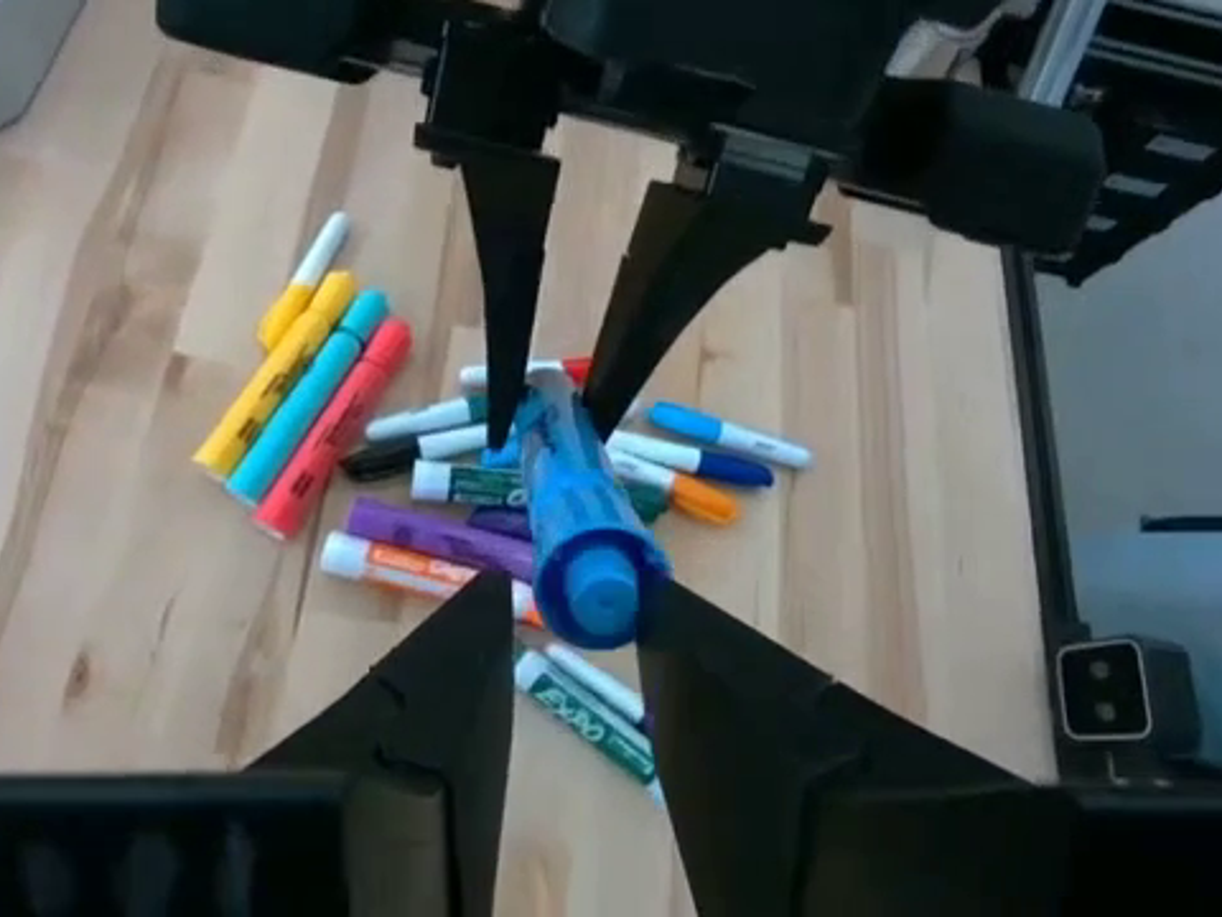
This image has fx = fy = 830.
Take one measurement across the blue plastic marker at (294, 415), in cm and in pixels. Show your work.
Actual size ≈ 12.1 cm
Opposite edges: (238, 498), (379, 293)
Apparent size = √((379 − 238)² + (498 − 293)²) = 249 px
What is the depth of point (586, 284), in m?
0.443
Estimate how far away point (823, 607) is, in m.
0.398
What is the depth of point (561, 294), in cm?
43.9
